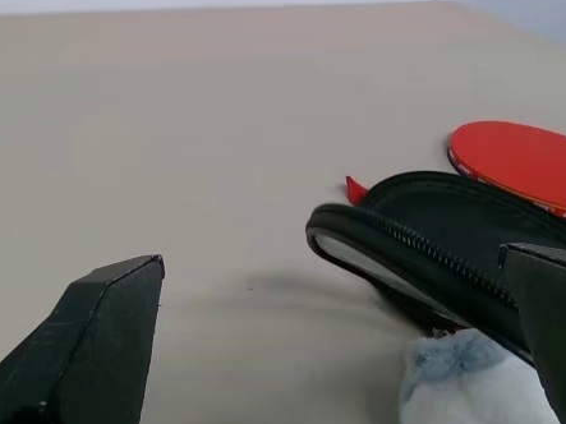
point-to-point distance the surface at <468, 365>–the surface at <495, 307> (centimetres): 6.0
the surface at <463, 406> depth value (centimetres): 16.0
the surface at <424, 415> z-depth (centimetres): 16.5
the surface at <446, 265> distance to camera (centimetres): 11.9
